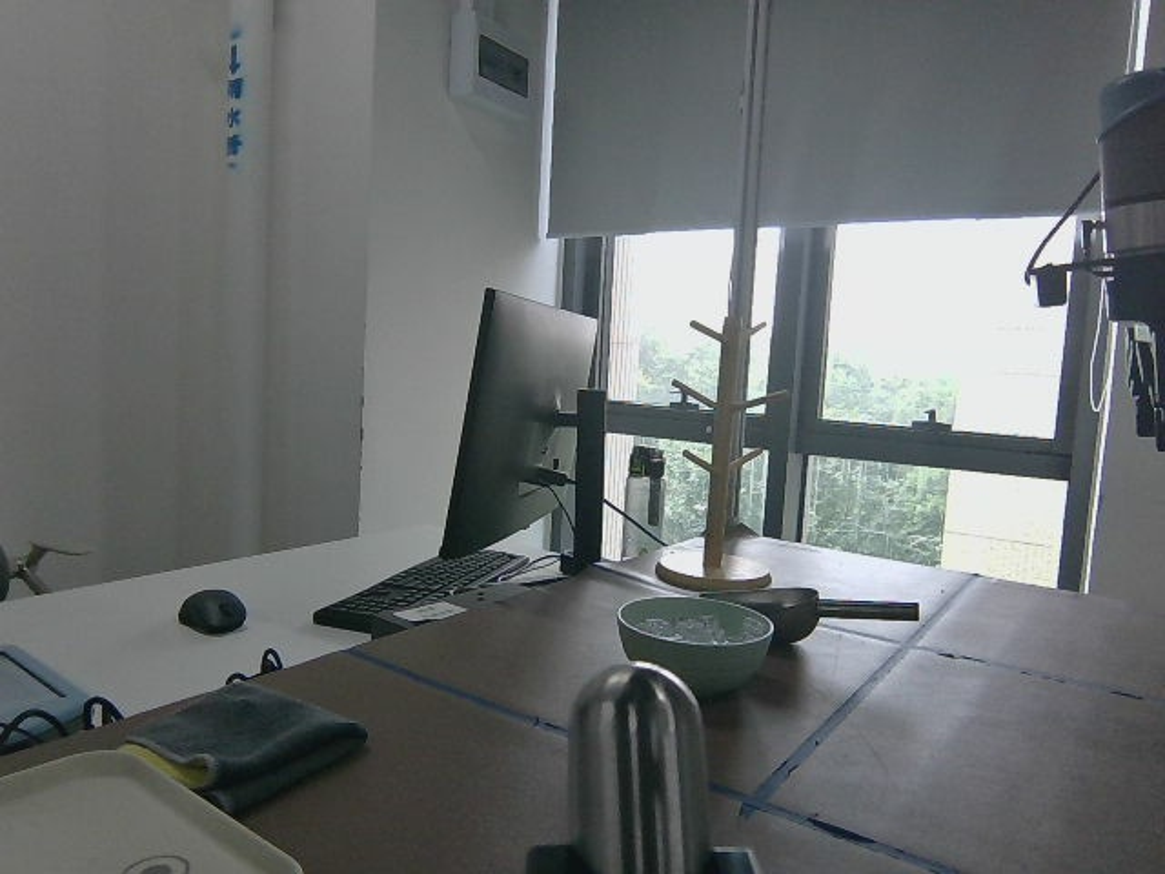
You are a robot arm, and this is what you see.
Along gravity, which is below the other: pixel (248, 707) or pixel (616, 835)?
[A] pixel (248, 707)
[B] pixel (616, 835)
A

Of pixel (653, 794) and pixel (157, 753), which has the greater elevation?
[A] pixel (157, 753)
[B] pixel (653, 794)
B

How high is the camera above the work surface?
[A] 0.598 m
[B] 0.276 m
B

